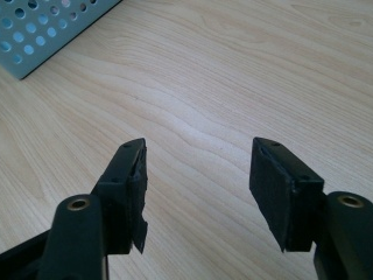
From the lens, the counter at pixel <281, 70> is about 22.3 cm away.
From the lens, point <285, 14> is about 25.8 cm away.
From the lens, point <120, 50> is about 26.4 cm away.
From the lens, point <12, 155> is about 21.6 cm away.
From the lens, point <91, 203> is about 6.6 cm away.
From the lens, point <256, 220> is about 16.6 cm away.
